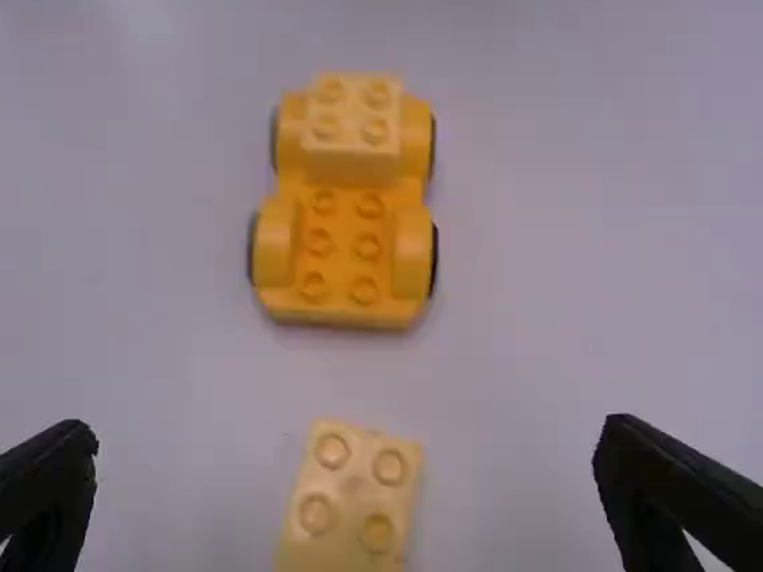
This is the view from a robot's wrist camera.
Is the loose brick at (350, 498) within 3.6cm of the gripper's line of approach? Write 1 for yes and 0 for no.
0

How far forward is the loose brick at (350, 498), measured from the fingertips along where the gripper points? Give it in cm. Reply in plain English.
Roughly 2.8cm.

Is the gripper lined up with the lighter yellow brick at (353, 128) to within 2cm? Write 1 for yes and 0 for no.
0

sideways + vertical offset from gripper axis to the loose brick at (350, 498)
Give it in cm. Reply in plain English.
Move the gripper 0.1cm right and 4.7cm down.

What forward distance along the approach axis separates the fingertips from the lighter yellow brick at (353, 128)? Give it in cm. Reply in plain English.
Roughly 10.8cm ahead of the tips.

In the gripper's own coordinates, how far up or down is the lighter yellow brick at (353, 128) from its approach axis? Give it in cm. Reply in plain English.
It's 3.4cm up in the gripper's frame.

